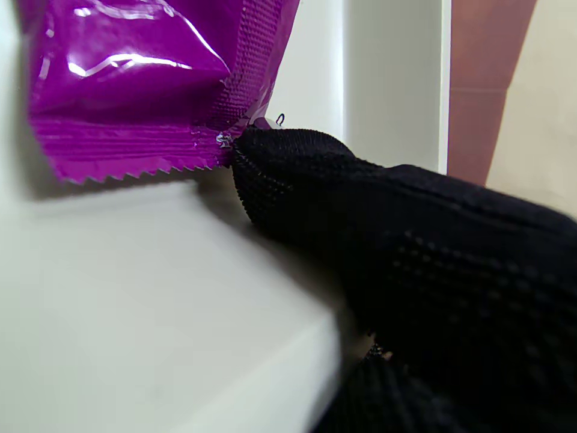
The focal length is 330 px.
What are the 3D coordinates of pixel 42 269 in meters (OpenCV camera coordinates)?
(-0.057, 0.012, 0.073)

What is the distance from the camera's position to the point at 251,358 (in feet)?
0.213

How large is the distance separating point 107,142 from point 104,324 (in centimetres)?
5.5

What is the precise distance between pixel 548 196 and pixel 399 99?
1.754 ft

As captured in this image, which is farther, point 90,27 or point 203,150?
point 203,150

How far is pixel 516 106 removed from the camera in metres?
0.574

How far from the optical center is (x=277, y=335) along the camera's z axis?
0.229ft

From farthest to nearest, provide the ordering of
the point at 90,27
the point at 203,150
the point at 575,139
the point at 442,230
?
the point at 575,139 → the point at 203,150 → the point at 90,27 → the point at 442,230

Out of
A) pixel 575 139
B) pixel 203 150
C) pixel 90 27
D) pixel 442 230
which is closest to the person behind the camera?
pixel 442 230

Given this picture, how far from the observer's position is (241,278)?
0.084m

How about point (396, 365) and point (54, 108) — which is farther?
point (54, 108)

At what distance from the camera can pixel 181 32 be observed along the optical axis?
0.097 m

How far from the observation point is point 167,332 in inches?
2.65

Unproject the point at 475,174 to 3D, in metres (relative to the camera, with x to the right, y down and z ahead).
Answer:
(0.344, -0.077, 0.618)

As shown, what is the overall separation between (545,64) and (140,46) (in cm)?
67.1

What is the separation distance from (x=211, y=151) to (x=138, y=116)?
25 millimetres

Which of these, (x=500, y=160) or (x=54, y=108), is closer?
(x=54, y=108)

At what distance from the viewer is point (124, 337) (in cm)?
6.4

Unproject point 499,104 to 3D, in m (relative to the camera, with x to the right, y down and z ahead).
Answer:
(0.366, -0.194, 0.582)

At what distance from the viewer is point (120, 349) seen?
0.203ft

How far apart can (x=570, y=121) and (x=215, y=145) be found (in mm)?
642

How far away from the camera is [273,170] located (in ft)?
0.301
